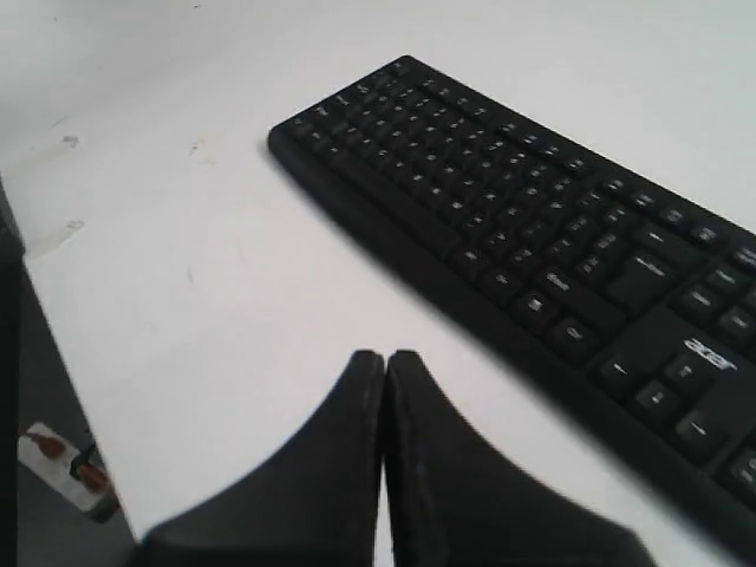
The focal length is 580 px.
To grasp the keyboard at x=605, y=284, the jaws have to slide right.
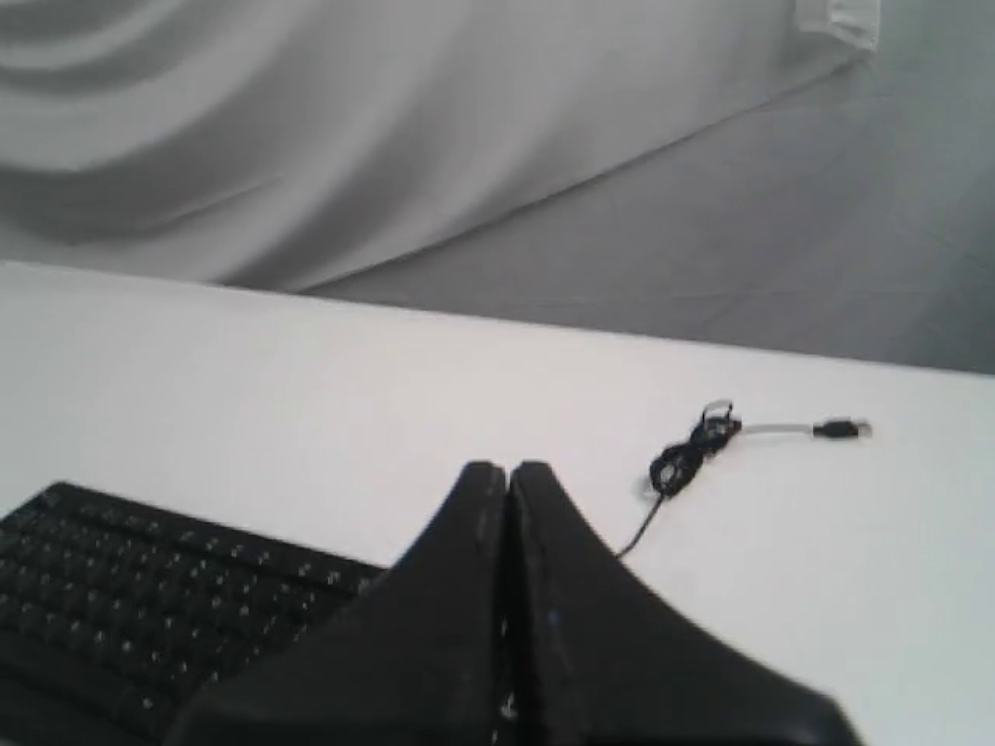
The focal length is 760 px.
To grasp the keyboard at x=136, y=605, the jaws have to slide left.
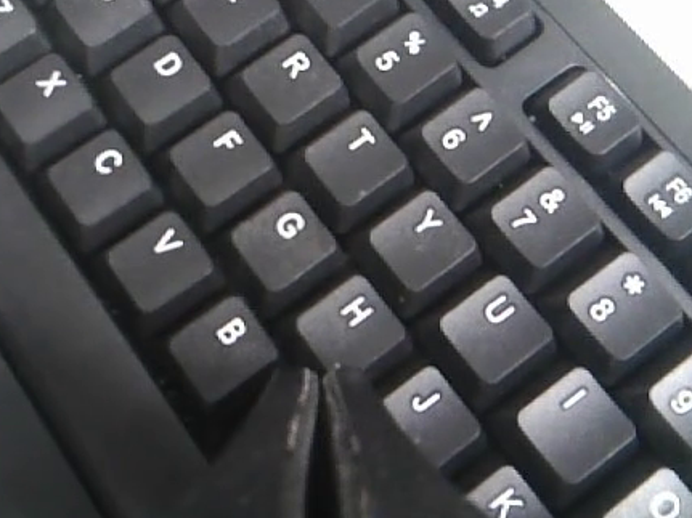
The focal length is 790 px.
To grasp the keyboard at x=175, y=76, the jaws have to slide left.
